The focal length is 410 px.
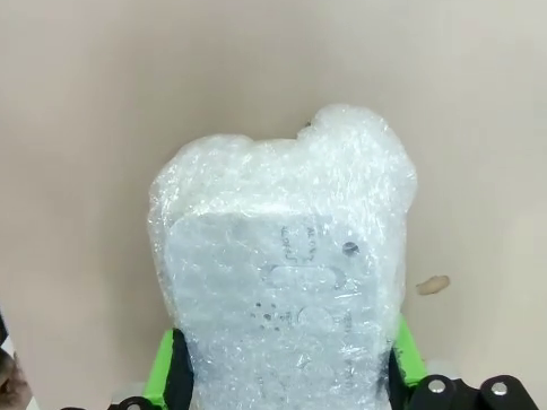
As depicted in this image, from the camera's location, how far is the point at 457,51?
0.153 metres

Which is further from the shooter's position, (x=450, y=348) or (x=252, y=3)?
(x=450, y=348)

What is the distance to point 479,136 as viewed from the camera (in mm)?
165

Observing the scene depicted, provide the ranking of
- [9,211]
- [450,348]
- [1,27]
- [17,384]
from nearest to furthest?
1. [1,27]
2. [9,211]
3. [450,348]
4. [17,384]

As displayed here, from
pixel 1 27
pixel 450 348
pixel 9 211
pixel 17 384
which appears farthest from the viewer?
pixel 17 384

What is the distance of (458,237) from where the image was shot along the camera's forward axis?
0.180m

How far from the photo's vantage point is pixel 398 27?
151mm

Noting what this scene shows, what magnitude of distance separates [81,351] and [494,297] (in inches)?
9.02

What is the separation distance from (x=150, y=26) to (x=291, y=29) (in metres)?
0.057

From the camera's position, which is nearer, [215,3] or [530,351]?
[215,3]

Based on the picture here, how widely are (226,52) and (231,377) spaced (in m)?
0.124

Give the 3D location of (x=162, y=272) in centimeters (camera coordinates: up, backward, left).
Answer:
(-2.2, -12.6, 3.6)

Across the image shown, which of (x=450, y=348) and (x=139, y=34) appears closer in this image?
(x=139, y=34)

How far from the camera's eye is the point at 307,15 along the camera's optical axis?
15.0 cm

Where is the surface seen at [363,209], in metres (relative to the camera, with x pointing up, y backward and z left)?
(-0.001, -0.113, -0.025)

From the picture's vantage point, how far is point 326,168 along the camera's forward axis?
0.382 feet

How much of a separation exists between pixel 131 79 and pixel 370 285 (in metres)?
0.123

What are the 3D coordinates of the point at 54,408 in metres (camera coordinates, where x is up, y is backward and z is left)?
(-0.135, -0.221, 0.146)

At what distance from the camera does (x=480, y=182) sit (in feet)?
0.563

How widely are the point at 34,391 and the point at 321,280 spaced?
222mm

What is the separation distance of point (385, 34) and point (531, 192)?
104 mm

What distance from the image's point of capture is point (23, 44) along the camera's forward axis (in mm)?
152

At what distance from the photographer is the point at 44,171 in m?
0.171
